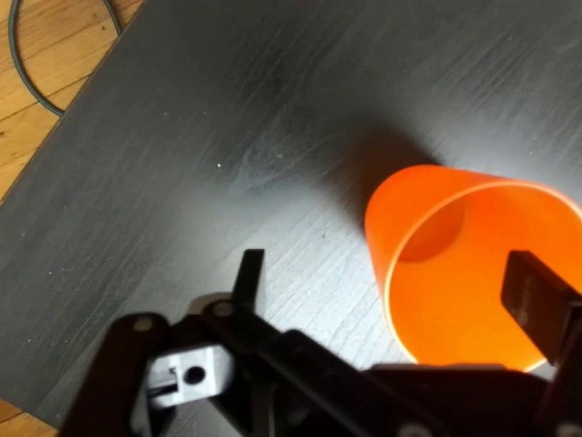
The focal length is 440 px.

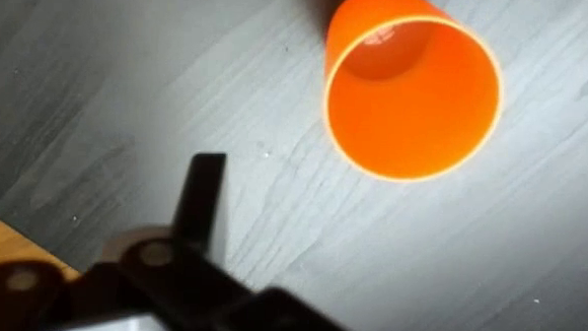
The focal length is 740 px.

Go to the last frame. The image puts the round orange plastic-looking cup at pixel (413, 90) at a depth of 14.8 inches.
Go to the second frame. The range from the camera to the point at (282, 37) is 15.1 inches.
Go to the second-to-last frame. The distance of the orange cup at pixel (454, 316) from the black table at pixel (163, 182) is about 5.8 inches.
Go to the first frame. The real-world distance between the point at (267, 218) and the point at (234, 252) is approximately 1.0 inches.
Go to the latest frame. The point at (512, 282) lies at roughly 18.4 inches from the camera.
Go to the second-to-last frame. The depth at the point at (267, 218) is 9.0 inches.
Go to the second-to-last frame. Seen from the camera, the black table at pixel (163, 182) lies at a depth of 8.7 inches.
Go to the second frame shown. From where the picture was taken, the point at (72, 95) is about 15.3 inches away.
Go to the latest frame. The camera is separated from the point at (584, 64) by 15.7 inches.
